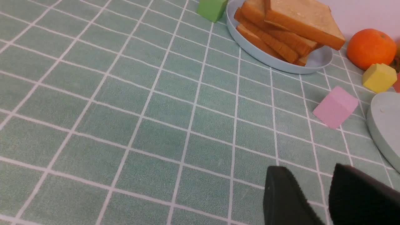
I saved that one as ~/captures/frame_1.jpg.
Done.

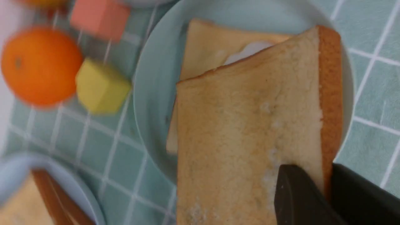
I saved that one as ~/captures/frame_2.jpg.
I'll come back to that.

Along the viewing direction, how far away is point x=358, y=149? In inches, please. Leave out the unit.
8.7

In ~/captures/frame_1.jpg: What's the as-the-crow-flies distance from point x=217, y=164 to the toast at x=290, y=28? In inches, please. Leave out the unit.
8.7

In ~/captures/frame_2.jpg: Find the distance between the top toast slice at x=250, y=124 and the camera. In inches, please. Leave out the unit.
5.4

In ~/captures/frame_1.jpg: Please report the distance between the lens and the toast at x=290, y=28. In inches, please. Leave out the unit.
14.6

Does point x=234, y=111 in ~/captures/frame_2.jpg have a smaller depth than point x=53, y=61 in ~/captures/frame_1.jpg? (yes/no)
yes

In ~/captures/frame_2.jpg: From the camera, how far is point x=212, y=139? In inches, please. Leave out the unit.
6.4

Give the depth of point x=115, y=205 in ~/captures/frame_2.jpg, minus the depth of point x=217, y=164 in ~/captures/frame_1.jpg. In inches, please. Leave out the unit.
1.6

